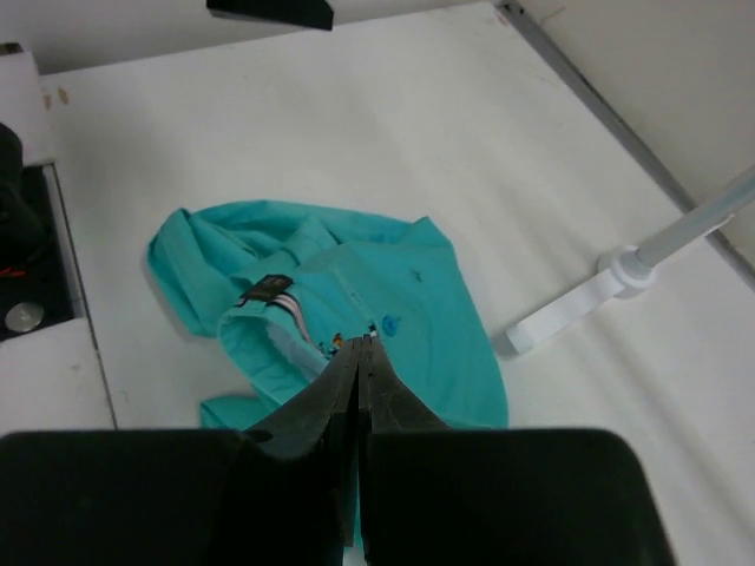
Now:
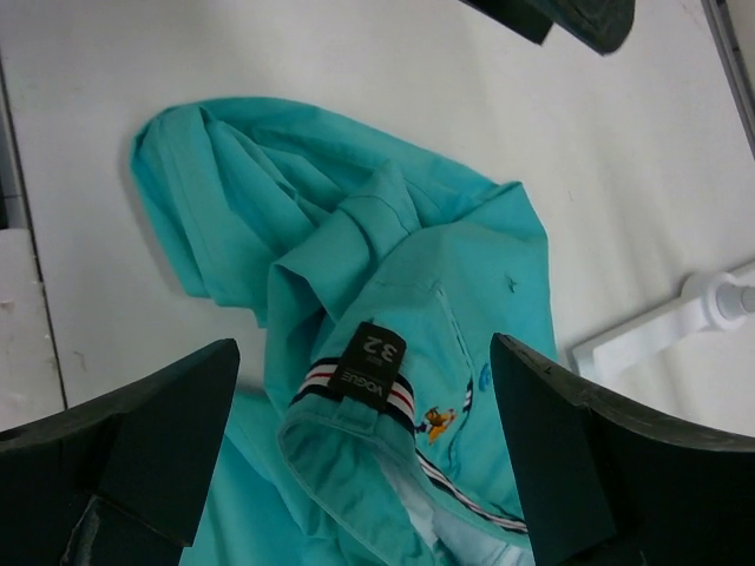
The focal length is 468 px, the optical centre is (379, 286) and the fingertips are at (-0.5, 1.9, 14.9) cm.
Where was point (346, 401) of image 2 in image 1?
[247, 302]
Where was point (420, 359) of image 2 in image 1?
[312, 294]
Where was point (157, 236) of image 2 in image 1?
[169, 303]
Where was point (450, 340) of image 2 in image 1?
[343, 293]
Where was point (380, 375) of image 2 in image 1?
[270, 290]
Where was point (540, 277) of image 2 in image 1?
[449, 272]
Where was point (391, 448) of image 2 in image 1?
[274, 320]
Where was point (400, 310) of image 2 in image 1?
[298, 272]
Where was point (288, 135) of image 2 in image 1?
[250, 222]
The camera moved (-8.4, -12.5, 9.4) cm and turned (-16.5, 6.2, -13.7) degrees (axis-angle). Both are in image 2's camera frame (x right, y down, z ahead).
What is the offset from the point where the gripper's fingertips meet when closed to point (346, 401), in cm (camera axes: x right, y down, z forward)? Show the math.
Match in image 1: (247, 302)
Lens distortion: small
Without the rotation = (247, 302) rotated by (16.5, -6.2, 13.7) degrees = (200, 122)
Parallax in y = 122 - 401 = -279 px
Pixels from centre = 122 - 286 = -164 px
Depth = (focal length × move down - pixels from centre × move ahead) / parallax = (468 × (-12.5) - (-164) × 9.4) / (-279) = (-5850 - (-1541.6)) / (-279) = -4308.4 / (-279) = 15.4 cm
Right of the camera = (x - centre x) × depth / focal length = (346 - 379) × 15.4 / 468 = -1.1 cm
Down from the camera = (y - centre y) × depth / focal length = (401 - 286) × 15.4 / 468 = 3.8 cm
Offset = (right, down, depth) - fingertips = (-1.1, 3.8, 15.4) - (-0.5, 1.9, 14.9) = (-0.6, 1.9, 0.5) cm
Would the fingertips close on that exact spot? maybe
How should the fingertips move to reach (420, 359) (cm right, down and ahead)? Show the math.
Match in image 1: (312, 294)
Lens distortion: small
Without the rotation = (312, 294) rotated by (16.5, -6.2, 13.7) degrees = (272, 132)
Parallax in y = 132 - 359 = -227 px
Pixels from centre = 132 - 286 = -154 px
Depth = (focal length × move down - pixels from centre × move ahead) / parallax = (468 × (-12.5) - (-154) × 9.4) / (-227) = (-5850 - (-1447.6)) / (-227) = -4402.4 / (-227) = 19.4 cm
Right of the camera = (x - centre x) × depth / focal length = (420 - 379) × 19.4 / 468 = 1.7 cm
Down from the camera = (y - centre y) × depth / focal length = (359 - 286) × 19.4 / 468 = 3.0 cm
Offset = (right, down, depth) - fingertips = (1.7, 3.0, 19.4) - (-0.5, 1.9, 14.9) = (2.2, 1.1, 4.5) cm
Would the fingertips close on that exact spot? no
